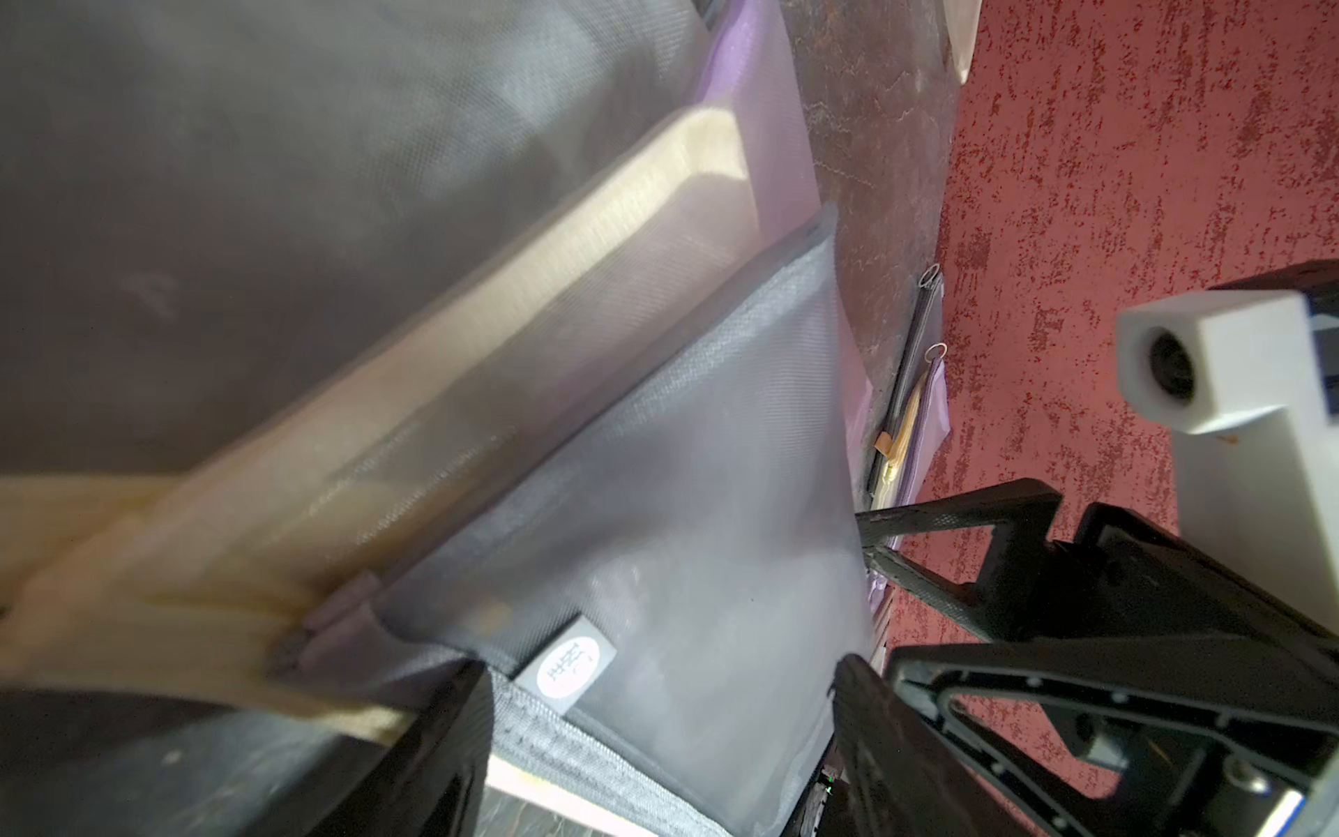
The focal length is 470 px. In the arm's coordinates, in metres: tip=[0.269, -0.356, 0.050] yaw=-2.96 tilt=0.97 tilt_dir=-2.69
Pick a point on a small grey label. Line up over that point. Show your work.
Small grey label: pixel (574, 658)
Going straight down, the gripper lands at: (580, 632)
Error right in the image ~ -0.001 m
Error up in the image ~ -0.006 m
Image right, in the arm's axes = (cos(yaw), sin(yaw)) = (cos(-2.96), sin(-2.96)) = (-0.984, -0.181)
Image up, in the arm's axes = (-sin(yaw), cos(yaw)) = (0.181, -0.984)
Move = error right * image right + error up * image up = -0.001 * (-0.984, -0.181) + (-0.006) * (0.181, -0.984) = (0.000, 0.006) m
Target = tip + move = (0.269, -0.356) + (0.000, 0.006) = (0.269, -0.350) m
Length of the move = sqrt(0.000**2 + 0.006**2) = 0.006 m
Lined up before moving (within 0.02 m)? 0.006 < 0.02, so yes
